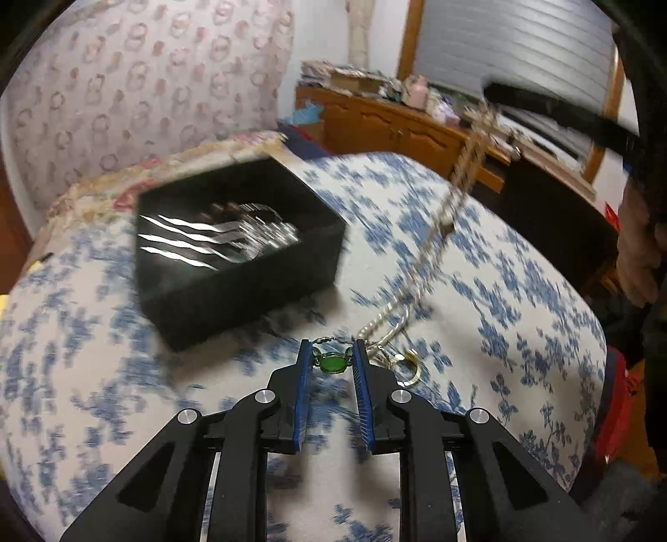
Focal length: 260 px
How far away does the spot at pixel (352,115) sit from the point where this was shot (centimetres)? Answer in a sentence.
Relative to the camera, the spot at pixel (352,115) sits at a depth of 146.0 cm.
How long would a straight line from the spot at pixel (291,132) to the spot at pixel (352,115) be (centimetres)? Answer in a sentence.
The vector from the spot at pixel (291,132) to the spot at pixel (352,115) has a length of 49.8 cm.
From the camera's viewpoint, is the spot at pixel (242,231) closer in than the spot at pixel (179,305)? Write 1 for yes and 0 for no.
0
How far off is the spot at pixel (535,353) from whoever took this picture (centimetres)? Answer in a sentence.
The camera is separated from the spot at pixel (535,353) by 17.1 cm.
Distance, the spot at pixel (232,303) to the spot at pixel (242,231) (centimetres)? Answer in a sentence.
The distance from the spot at pixel (232,303) to the spot at pixel (242,231) is 6.8 cm.
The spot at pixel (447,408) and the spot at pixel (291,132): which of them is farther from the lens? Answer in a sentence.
Checking the spot at pixel (447,408) against the spot at pixel (291,132), the farther from the camera turns out to be the spot at pixel (291,132).
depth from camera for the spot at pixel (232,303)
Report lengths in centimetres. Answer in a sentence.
From the viewpoint of this photo, the spot at pixel (232,303) is 14.0 cm away.
